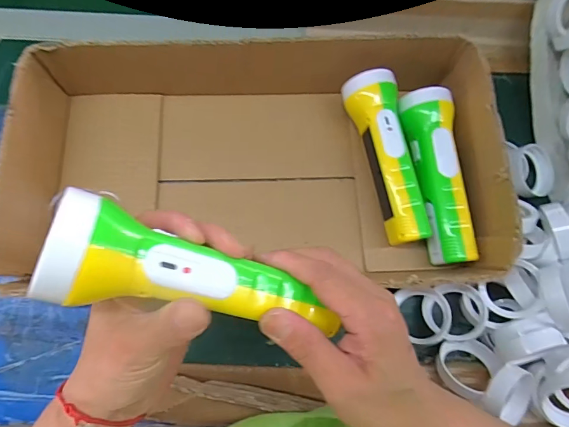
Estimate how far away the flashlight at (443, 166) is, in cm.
37.9
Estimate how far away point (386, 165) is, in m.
0.356
